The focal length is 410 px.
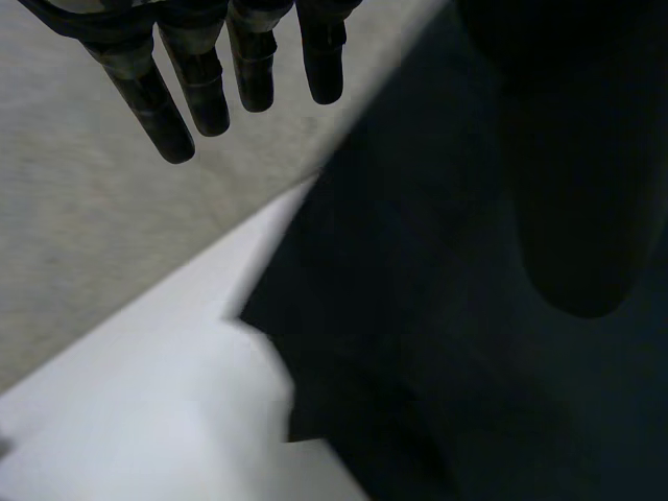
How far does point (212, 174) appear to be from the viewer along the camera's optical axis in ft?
1.985

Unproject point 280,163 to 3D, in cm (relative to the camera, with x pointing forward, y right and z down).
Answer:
(66.3, -8.9, -14.7)

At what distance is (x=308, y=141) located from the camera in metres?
0.686

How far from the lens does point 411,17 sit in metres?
0.763

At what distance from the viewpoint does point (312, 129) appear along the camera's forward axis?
2.255ft

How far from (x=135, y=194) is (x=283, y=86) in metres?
0.280

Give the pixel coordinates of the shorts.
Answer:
(470, 314)

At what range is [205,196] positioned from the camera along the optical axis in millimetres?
605

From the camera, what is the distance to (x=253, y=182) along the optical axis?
643 mm

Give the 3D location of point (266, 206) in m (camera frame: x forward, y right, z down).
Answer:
(0.660, -0.110, -0.077)

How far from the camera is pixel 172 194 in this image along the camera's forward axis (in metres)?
0.579

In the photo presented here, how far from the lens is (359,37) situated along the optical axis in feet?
2.325
